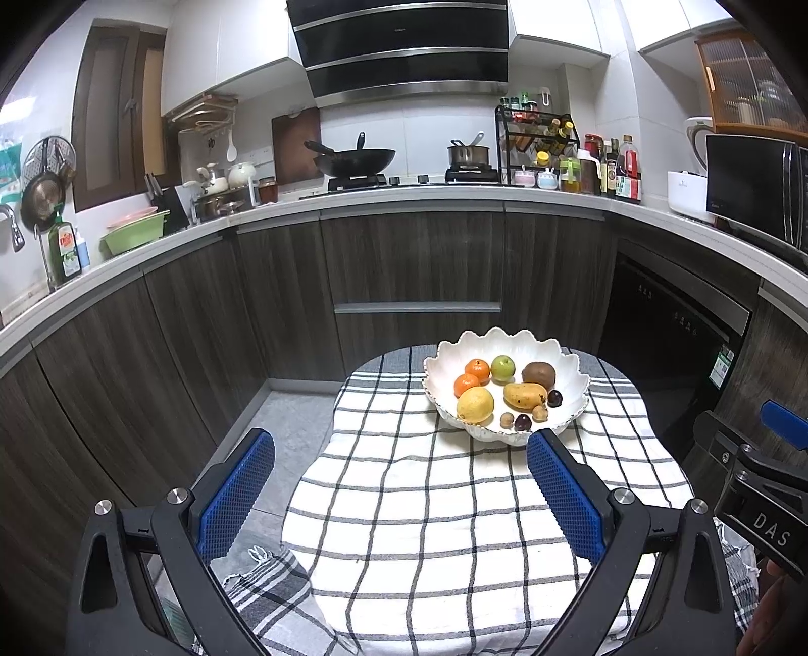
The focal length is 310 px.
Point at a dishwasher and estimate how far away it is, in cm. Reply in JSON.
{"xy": [649, 331], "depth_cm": 66.1}
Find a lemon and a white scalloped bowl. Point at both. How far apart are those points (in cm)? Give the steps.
Lemon: pixel (475, 404), depth ≈ 45.0 cm
White scalloped bowl: pixel (520, 347), depth ≈ 58.9 cm
Difference across the image ≈ 15.2 cm
Depth difference = 58.9 − 45.0 = 13.9 cm
Straight-line distance = √(difference across the image² + depth difference²) = √(15.2² + 13.9²) = 20.6 cm
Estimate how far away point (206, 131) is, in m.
1.145
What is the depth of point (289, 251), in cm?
101.0
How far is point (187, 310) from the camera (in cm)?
81.5
